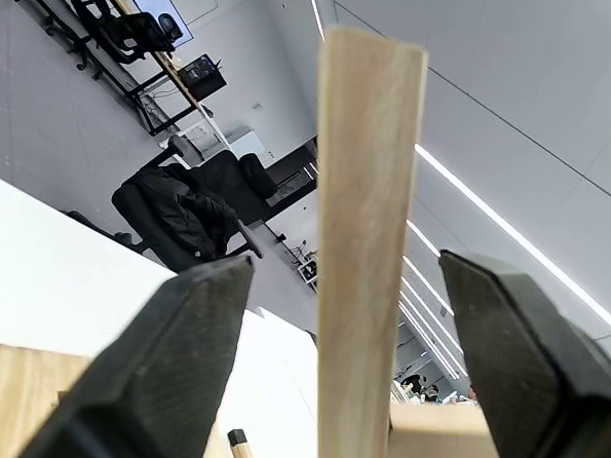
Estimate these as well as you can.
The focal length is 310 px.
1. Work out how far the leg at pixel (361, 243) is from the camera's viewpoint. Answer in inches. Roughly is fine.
3in
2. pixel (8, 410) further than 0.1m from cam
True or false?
true
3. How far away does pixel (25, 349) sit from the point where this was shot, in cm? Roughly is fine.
25cm
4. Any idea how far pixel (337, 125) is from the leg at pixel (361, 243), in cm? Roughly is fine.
3cm
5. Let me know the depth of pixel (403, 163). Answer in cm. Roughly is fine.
8cm
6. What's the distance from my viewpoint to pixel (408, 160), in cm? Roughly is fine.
8cm
